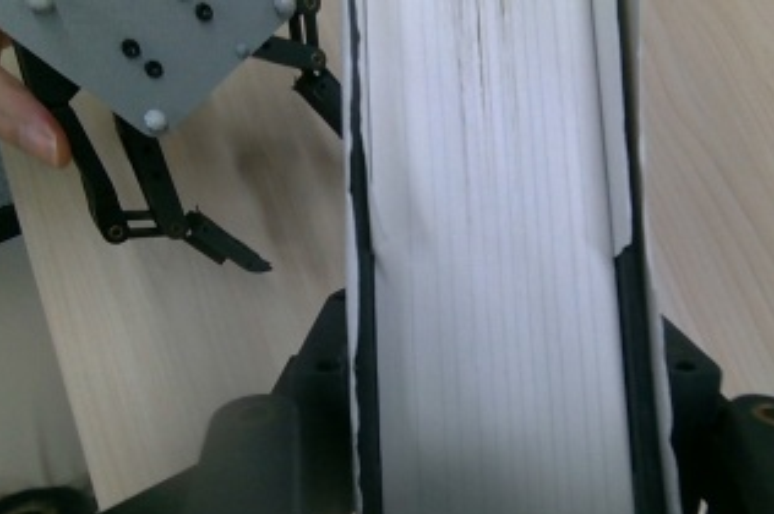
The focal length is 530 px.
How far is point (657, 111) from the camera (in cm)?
29.2
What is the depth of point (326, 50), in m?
0.304
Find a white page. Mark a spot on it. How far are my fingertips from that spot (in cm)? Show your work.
Where the fingertips would meet: at (474, 324), depth ≈ 11.2 cm
White page: at (503, 427), depth ≈ 7.4 cm
Ahead = object depth - fingertip depth = 7.4 - 11.2 = -3.8 cm
Right of the fingertips ≈ 0.1 cm
Down from the fingertips ≈ 1.2 cm
Total distance = √(ahead² + right² + down²) = √((-3.8)² + 0.1² + 1.2²) = 4.0 cm
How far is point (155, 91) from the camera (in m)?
0.182
